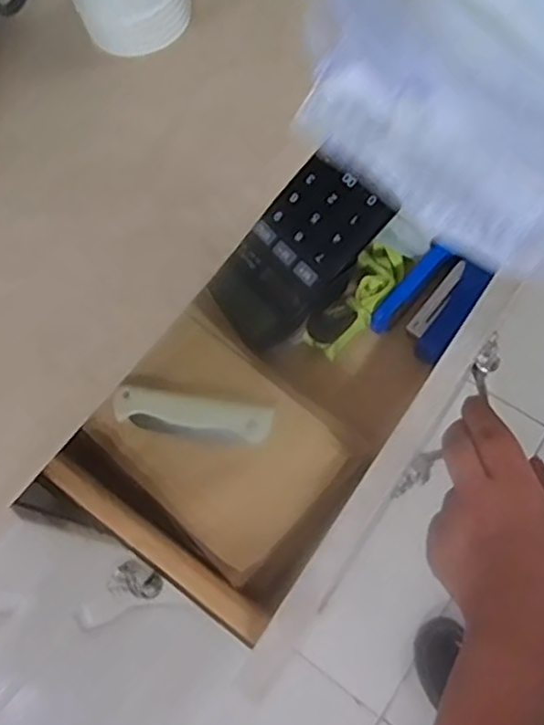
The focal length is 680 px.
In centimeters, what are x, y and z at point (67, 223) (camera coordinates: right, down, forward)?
(-12.2, -8.3, 40.0)

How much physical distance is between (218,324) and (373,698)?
98.3 centimetres

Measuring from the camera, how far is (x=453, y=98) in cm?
23.5

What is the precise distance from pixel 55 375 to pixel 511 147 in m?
0.258

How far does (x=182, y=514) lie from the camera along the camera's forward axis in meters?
0.408

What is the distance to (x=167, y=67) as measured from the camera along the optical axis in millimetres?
416

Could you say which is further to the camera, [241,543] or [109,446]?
[109,446]

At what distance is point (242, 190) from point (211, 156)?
0.100 feet

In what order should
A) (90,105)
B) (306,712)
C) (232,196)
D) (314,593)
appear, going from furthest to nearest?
(306,712)
(90,105)
(232,196)
(314,593)

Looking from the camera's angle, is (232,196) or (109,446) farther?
(109,446)

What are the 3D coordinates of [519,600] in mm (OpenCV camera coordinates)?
(126, 121, 352)

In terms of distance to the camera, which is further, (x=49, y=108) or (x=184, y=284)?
(x=49, y=108)

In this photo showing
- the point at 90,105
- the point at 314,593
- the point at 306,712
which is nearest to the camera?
the point at 314,593

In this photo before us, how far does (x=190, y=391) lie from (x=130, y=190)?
0.131 metres

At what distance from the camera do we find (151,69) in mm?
419

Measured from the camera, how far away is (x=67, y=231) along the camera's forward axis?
39.8cm

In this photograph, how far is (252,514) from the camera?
399 millimetres

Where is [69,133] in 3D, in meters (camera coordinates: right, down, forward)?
(-0.128, -0.144, 0.419)

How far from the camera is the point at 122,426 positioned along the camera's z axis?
43.6 centimetres

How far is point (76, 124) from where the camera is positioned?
0.420 meters

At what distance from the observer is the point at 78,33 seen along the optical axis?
1.441ft

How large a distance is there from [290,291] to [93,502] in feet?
0.612
